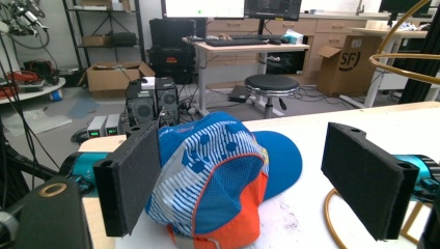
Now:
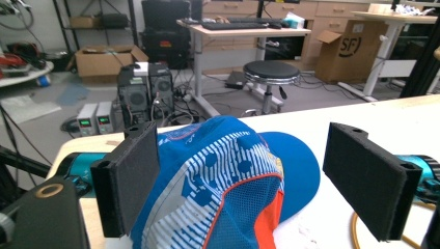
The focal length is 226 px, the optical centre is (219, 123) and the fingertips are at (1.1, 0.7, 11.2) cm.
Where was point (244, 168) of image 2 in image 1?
[231, 148]
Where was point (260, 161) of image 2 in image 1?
[244, 143]
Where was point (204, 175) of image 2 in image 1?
[199, 151]
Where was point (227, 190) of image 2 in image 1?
[218, 165]
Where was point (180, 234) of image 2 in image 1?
[180, 192]
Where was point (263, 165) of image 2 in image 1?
[246, 146]
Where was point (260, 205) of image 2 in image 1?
[245, 178]
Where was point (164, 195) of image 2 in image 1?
[169, 163]
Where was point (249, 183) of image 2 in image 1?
[235, 160]
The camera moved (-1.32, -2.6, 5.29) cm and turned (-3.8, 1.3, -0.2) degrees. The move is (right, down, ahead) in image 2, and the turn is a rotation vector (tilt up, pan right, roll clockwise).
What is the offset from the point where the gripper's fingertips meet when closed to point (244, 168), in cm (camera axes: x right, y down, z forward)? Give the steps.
Match in image 1: (231, 148)
Lens distortion: small
Without the rotation = (231, 148) rotated by (3.8, -1.3, 0.2) degrees = (226, 133)
Parallax in y = 133 - 168 = -35 px
Pixels from centre = 133 - 123 = 10 px
Depth = (focal length * move down - pixels from centre * move ahead) / parallax = (226 * (-2.6) - 10 * 5.29) / (-35) = (-587.6 - 52.9) / (-35) = -640.5 / (-35) = 18.3 cm
Right of the camera = (x - centre x) * depth / focal length = (244 - 219) * 18.3 / 226 = 2.0 cm
Down from the camera = (y - centre y) * depth / focal length = (168 - 123) * 18.3 / 226 = 3.6 cm
Offset = (right, down, depth) - fingertips = (2.0, 3.6, 18.3) - (1.1, 0.7, 11.2) = (0.9, 2.9, 7.1) cm
Would closing now pinch that exact spot? no
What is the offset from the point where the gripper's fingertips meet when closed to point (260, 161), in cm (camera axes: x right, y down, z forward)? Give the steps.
Match in image 1: (244, 143)
Lens distortion: small
Without the rotation = (244, 143) rotated by (3.8, -1.3, 0.2) degrees = (239, 128)
Parallax in y = 128 - 161 = -33 px
Pixels from centre = 128 - 123 = 5 px
Depth = (focal length * move down - pixels from centre * move ahead) / parallax = (226 * (-2.6) - 5 * 5.29) / (-33) = (-587.6 - 26.45) / (-33) = -614.05 / (-33) = 18.6 cm
Right of the camera = (x - centre x) * depth / focal length = (260 - 219) * 18.6 / 226 = 3.4 cm
Down from the camera = (y - centre y) * depth / focal length = (161 - 123) * 18.6 / 226 = 3.1 cm
Offset = (right, down, depth) - fingertips = (3.4, 3.1, 18.6) - (1.1, 0.7, 11.2) = (2.3, 2.4, 7.4) cm
Would closing now pinch that exact spot? no
